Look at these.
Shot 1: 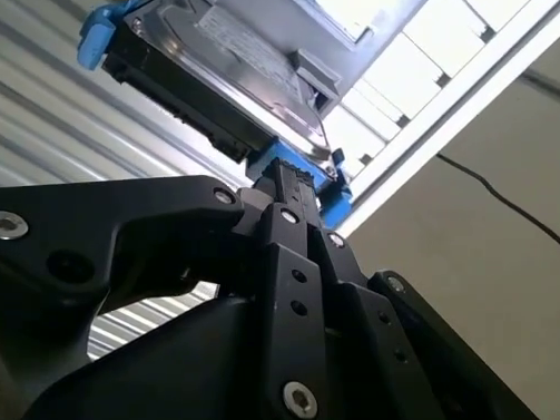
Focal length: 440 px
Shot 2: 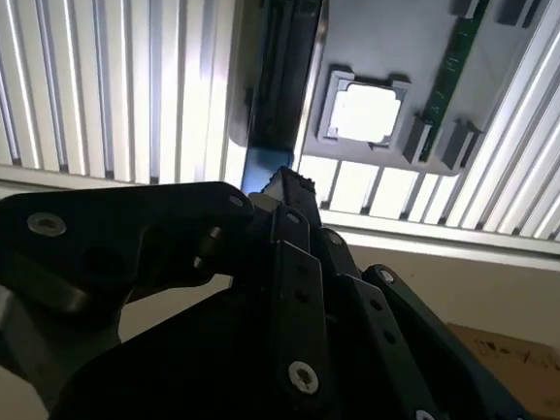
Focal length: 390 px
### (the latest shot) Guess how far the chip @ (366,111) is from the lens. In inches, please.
11.5 inches.

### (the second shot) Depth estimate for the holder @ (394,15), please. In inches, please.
10.6 inches.

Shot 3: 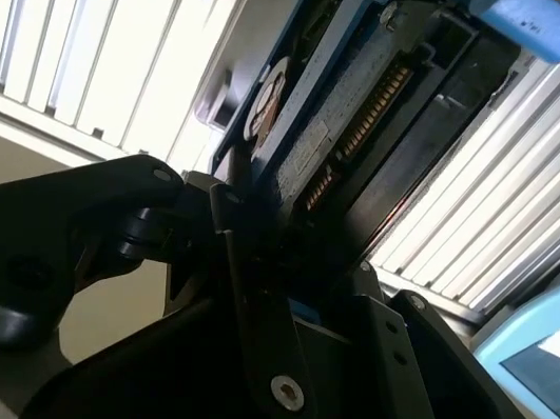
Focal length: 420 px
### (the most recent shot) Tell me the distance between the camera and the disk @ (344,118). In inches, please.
4.3 inches.

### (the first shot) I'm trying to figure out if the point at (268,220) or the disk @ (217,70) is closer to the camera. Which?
The point at (268,220).

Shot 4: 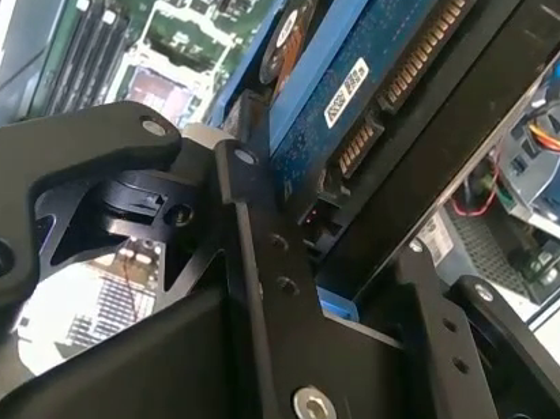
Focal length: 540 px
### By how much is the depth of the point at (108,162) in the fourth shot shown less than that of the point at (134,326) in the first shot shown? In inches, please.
13.6 inches.

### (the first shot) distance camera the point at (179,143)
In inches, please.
13.1 inches.

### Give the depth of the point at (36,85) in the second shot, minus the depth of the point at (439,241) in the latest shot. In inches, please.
-5.2 inches.

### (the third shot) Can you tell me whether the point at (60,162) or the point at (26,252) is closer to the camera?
The point at (26,252).

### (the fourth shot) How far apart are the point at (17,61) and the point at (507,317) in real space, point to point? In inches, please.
13.9 inches.

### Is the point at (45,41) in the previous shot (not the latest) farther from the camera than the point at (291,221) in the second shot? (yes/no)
Yes.

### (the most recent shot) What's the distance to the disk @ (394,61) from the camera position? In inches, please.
3.8 inches.

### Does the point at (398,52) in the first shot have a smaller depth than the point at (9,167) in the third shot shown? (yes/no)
Yes.

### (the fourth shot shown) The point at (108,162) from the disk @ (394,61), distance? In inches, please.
2.1 inches.

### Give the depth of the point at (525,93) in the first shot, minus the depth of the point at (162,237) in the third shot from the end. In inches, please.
16.1 inches.

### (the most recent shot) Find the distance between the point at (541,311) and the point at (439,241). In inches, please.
3.4 inches.

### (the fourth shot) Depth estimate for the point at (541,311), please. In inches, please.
15.7 inches.

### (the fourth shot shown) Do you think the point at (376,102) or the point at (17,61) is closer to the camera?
The point at (376,102).

